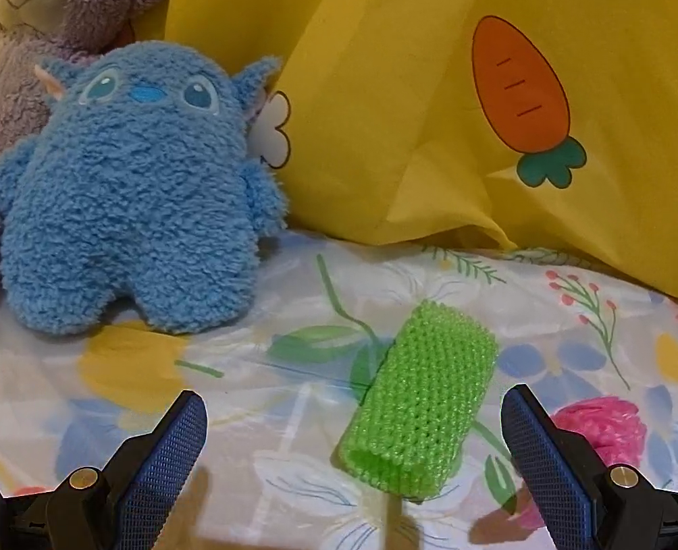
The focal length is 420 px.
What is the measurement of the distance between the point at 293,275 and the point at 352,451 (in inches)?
5.44

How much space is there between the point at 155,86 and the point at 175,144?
4.8 centimetres

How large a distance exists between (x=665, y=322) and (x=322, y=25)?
0.397m

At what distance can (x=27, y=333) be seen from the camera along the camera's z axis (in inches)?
7.65

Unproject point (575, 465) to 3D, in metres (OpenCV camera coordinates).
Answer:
(0.051, 0.041, 0.071)

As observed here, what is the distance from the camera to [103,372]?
7.65 inches

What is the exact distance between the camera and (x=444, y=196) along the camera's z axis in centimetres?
30.0

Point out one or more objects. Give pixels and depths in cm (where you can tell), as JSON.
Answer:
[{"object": "purple teddy bear", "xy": [22, 59]}, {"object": "yellow carrot-print curtain", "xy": [562, 25], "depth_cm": 24.8}]

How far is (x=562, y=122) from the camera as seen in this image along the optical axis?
30.4cm

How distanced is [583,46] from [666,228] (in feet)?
0.594

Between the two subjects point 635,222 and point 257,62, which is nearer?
point 257,62

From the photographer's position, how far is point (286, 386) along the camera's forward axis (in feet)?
0.712

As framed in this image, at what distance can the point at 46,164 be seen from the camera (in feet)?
0.606

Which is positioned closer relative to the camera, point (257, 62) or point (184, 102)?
point (184, 102)

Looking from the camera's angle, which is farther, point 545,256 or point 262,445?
point 545,256

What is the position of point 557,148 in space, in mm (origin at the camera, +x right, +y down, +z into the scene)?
(195, -116, 320)

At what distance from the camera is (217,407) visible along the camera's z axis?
197 mm

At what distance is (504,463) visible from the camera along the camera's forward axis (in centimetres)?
20.0
